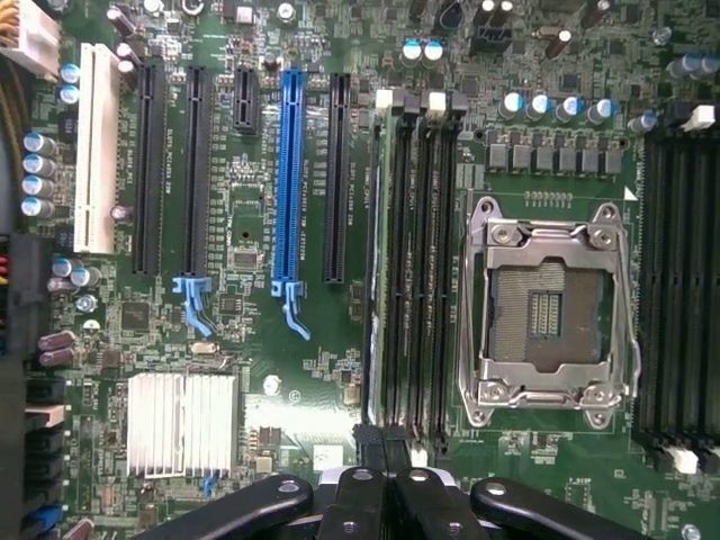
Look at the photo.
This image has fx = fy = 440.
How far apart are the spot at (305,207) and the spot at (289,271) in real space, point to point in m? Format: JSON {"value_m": 0.03}
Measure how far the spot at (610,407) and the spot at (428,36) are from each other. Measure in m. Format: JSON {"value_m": 0.19}
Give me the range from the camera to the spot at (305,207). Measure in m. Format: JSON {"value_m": 0.20}
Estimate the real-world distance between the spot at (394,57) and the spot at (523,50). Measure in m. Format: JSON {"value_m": 0.06}
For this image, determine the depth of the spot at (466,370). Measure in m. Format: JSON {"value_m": 0.20}
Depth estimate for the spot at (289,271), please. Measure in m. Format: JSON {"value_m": 0.19}
